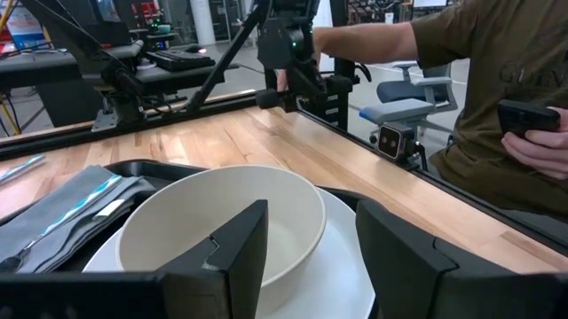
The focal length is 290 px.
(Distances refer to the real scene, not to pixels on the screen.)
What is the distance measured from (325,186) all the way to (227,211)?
0.14 m

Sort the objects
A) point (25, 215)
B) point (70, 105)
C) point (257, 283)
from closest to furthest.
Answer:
point (257, 283) → point (25, 215) → point (70, 105)

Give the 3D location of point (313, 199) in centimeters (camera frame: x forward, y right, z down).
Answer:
(26.9, 2.5, 3.5)

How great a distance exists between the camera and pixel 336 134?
0.56 metres

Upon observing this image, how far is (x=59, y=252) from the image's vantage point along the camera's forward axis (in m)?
0.31

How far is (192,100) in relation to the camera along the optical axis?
2.240ft

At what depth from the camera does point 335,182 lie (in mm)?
411

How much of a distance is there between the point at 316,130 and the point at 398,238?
517 millimetres

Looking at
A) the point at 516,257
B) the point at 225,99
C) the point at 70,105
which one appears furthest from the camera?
the point at 70,105

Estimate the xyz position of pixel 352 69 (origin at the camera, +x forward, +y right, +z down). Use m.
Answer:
(0.851, 0.197, -0.275)

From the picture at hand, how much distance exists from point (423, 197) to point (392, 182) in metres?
0.05

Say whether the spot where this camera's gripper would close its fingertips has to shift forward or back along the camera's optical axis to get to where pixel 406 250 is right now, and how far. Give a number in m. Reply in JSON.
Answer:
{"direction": "back", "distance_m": 0.040}

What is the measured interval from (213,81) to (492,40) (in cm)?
58.2

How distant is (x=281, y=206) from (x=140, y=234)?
0.473 feet

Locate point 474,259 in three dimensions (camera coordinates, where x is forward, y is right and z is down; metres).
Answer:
(0.062, 0.041, 0.021)

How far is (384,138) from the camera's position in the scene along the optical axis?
1.455 ft

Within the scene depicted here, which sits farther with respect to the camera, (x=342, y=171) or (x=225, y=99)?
(x=225, y=99)

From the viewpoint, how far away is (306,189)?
0.28 meters

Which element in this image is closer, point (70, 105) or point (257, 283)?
point (257, 283)

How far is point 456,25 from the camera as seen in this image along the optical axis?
1.852 feet

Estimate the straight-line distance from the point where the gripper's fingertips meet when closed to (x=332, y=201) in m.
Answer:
0.22

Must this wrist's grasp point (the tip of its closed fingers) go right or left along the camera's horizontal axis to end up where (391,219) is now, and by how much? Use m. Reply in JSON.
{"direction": "right", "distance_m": 0.022}

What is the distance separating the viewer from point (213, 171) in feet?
1.08

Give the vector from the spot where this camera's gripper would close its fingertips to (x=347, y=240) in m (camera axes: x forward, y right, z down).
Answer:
(0.183, 0.052, 0.061)

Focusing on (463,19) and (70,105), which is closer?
(463,19)

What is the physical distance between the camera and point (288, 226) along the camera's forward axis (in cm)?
31.1

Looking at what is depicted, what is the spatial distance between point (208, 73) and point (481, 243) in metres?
0.86
